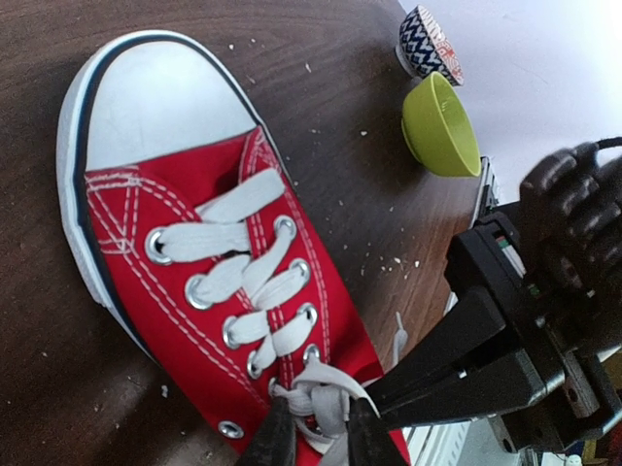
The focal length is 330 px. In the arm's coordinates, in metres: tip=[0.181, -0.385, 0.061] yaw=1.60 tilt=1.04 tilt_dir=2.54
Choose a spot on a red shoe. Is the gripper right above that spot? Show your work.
Red shoe: at (195, 243)
Where the gripper would land: (232, 393)
Error right in the picture ≈ -0.044 m
Error up in the picture ≈ 0.047 m
Picture right, in the arm's axes = (cos(yaw), sin(yaw)) = (cos(1.60), sin(1.60)) = (-0.029, 1.000)
Picture up, in the arm's axes = (-sin(yaw), cos(yaw)) = (-1.000, -0.029)
Move = error right × picture right + error up × picture up = -0.044 × (-0.029, 1.000) + 0.047 × (-1.000, -0.029) = (-0.046, -0.045) m
New position = tip + move = (0.181, -0.385) + (-0.046, -0.045) = (0.135, -0.430) m
Distance to move = √((-0.046)² + (-0.045)²) = 0.064 m
Lined up (within 0.02 m)? 0.064 ≥ 0.02, so no
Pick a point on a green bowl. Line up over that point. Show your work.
Green bowl: at (437, 130)
Where the gripper would land: (232, 393)
Error right in the picture ≈ 0.144 m
Error up in the picture ≈ 0.199 m
Picture right, in the arm's axes = (cos(yaw), sin(yaw)) = (cos(1.60), sin(1.60)) = (-0.029, 1.000)
Picture up, in the arm's axes = (-sin(yaw), cos(yaw)) = (-1.000, -0.029)
Move = error right × picture right + error up × picture up = 0.144 × (-0.029, 1.000) + 0.199 × (-1.000, -0.029) = (-0.203, 0.138) m
New position = tip + move = (0.181, -0.385) + (-0.203, 0.138) = (-0.022, -0.247) m
Distance to move = √((-0.203)² + 0.138²) = 0.245 m
Already lined up (within 0.02 m)? 0.245 ≥ 0.02, so no
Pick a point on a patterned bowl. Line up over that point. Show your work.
Patterned bowl: at (424, 52)
Where the gripper would land: (232, 393)
Error right in the picture ≈ 0.158 m
Error up in the picture ≈ 0.322 m
Picture right, in the arm's axes = (cos(yaw), sin(yaw)) = (cos(1.60), sin(1.60)) = (-0.029, 1.000)
Picture up, in the arm's axes = (-sin(yaw), cos(yaw)) = (-1.000, -0.029)
Move = error right × picture right + error up × picture up = 0.158 × (-0.029, 1.000) + 0.322 × (-1.000, -0.029) = (-0.327, 0.149) m
New position = tip + move = (0.181, -0.385) + (-0.327, 0.149) = (-0.146, -0.236) m
Distance to move = √((-0.327)² + 0.149²) = 0.359 m
Already lined up (within 0.02 m)? 0.359 ≥ 0.02, so no
